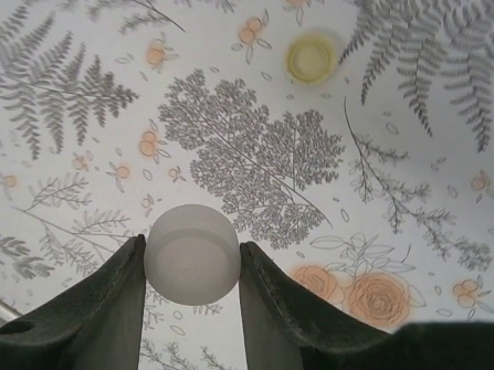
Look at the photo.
Q: Numbering the items starting from the image's right edge, which gets number 1, the whitish cap seen at <193, 252> or the pale yellow cap seen at <312, 57>?
A: The pale yellow cap
Q: A bar sliding in from the right side of the image would reach which one last, the whitish cap seen at <193, 252> or the pale yellow cap seen at <312, 57>?
A: The whitish cap
Q: Which would a lidar pulse from the camera bounce back from later: the pale yellow cap seen at <312, 57> or the whitish cap seen at <193, 252>?
A: The pale yellow cap
